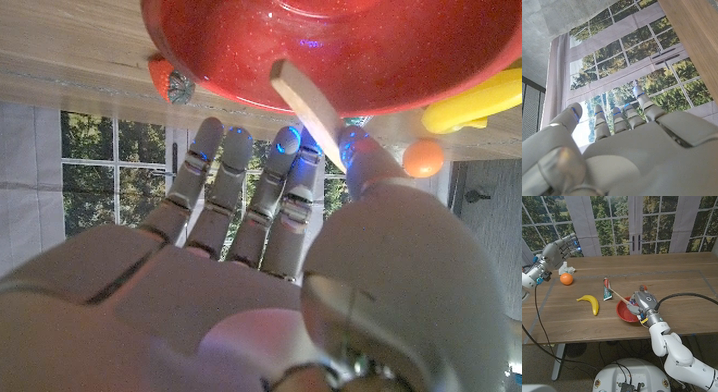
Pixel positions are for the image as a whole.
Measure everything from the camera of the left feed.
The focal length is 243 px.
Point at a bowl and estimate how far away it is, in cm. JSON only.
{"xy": [360, 49], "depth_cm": 17.3}
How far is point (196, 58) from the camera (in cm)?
14.2
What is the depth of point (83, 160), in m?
0.600
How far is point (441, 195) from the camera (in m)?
0.890
